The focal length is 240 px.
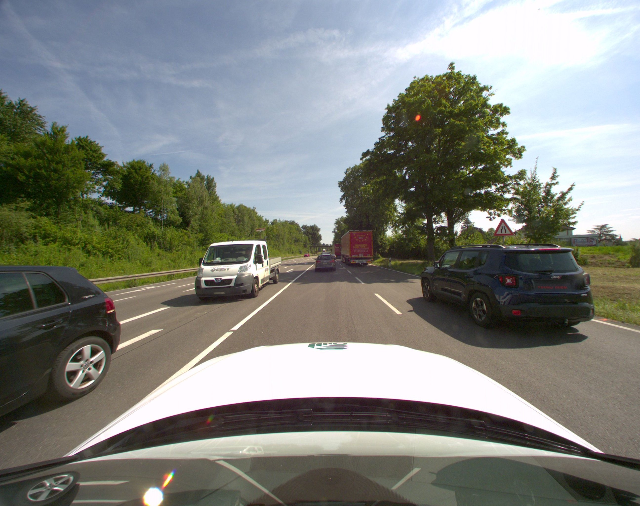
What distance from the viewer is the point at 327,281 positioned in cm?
1299

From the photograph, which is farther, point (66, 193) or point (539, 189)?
point (66, 193)

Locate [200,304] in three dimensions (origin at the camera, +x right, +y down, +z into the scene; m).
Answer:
(-4.12, 1.73, 7.93)

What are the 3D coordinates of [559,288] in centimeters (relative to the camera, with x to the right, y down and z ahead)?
(369, 58, 376)

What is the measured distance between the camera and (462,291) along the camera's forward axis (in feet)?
17.9

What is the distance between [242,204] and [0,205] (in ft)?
157

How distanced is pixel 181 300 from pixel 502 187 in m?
21.8

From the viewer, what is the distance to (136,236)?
30.5m

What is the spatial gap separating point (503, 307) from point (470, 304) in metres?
0.92

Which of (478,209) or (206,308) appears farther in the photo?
(478,209)

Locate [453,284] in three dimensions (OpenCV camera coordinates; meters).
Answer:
(3.12, 0.80, 5.79)

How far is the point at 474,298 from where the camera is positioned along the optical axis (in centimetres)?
505

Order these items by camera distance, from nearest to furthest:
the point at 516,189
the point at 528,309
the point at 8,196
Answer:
the point at 528,309, the point at 516,189, the point at 8,196

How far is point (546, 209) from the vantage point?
13437 mm

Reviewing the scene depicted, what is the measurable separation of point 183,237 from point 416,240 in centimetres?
3509

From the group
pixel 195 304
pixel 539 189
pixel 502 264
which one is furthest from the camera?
pixel 539 189

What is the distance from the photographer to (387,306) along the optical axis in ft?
21.8

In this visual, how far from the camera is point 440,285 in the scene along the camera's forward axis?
6347 mm

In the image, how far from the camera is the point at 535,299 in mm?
3748

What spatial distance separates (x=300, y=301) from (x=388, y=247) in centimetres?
3777

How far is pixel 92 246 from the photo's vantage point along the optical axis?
21.7 metres

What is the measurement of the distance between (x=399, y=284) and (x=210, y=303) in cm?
810

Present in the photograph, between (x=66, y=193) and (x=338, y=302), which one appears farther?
(x=66, y=193)
